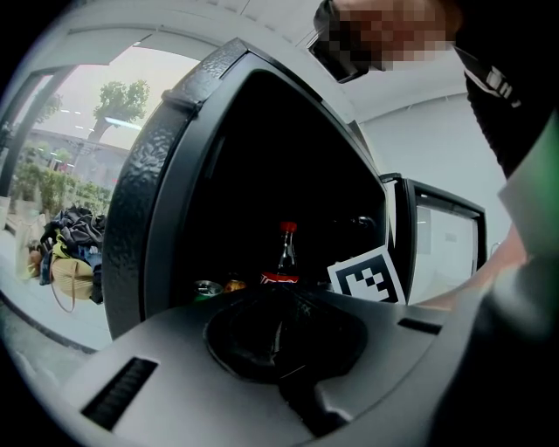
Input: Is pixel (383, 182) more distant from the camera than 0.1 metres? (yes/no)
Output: yes
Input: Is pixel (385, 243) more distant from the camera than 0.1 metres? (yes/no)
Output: yes
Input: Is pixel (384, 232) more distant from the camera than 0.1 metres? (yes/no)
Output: yes
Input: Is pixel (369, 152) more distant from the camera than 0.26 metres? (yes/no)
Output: yes
